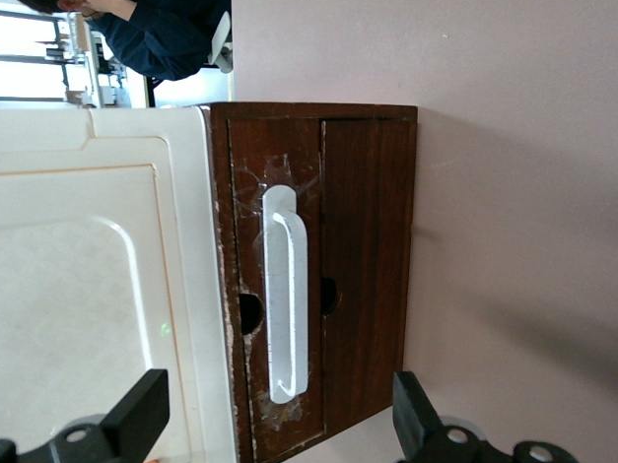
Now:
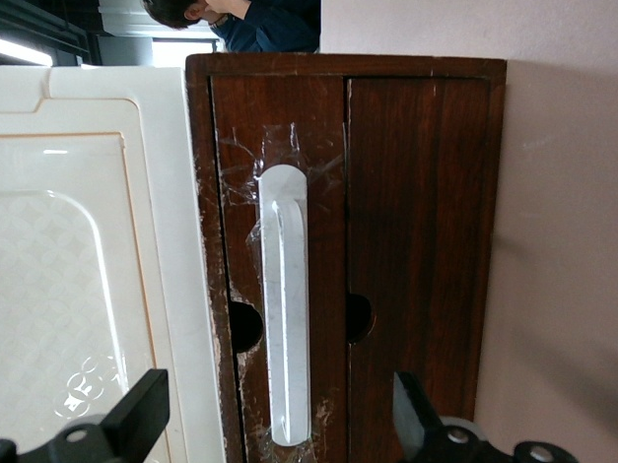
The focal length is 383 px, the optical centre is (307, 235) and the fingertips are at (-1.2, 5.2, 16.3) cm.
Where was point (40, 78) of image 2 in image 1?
[85, 120]
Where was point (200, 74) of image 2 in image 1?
[221, 118]
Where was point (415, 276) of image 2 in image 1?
[366, 260]
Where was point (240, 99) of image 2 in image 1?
[249, 136]
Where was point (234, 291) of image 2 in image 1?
[243, 285]
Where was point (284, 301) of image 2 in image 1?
[292, 287]
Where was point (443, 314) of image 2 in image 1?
[383, 286]
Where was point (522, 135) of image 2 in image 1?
[430, 158]
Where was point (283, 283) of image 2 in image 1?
[292, 274]
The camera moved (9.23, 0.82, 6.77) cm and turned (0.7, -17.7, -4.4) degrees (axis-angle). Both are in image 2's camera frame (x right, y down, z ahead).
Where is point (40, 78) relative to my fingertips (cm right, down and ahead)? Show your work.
In image 1: (85, 120)
Lens distortion: small
Corrected for the turn = (85, 120) rotated by (-0.7, 17.7, 4.4) degrees = (231, 127)
Shift in x = 231 − 40 = 191 px
Pixels from centre = 231 − 307 = -76 px
Depth = (focal length × move right − pixels from centre × move ahead) / shift = (383 × 9.23 − (-76) × 6.77) / 191 = (3535.09 − (-514.52)) / 191 = 4049.61 / 191 = 21.2 cm
Right of the camera = (x − centre x) × depth / focal length = (40 − 307) × 21.2 / 383 = -14.8 cm
Down from the camera = (y − centre y) × depth / focal length = (78 − 235) × 21.2 / 383 = -8.7 cm
From the fingertips = (right, down, depth) − fingertips = (-14.8, -8.7, 21.2) − (-1.2, 5.2, 16.3) = (-13.6, -13.9, 4.9) cm
Between the fingers? no
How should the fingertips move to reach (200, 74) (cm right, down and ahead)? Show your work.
In image 1: (221, 118)
Lens distortion: small
Corrected for the turn = (221, 118) rotated by (-0.7, 17.7, 4.4) degrees = (350, 123)
Shift in x = 350 − 200 = 150 px
Pixels from centre = 350 − 307 = 43 px
Depth = (focal length × move right − pixels from centre × move ahead) / shift = (383 × 9.23 − 43 × 6.77) / 150 = (3535.09 − 291.11) / 150 = 3243.98 / 150 = 21.6 cm
Right of the camera = (x − centre x) × depth / focal length = (200 − 307) × 21.6 / 383 = -6.0 cm
Down from the camera = (y − centre y) × depth / focal length = (74 − 235) × 21.6 / 383 = -9.1 cm
From the fingertips = (right, down, depth) − fingertips = (-6.0, -9.1, 21.6) − (-1.2, 5.2, 16.3) = (-4.8, -14.3, 5.3) cm
Between the fingers? no
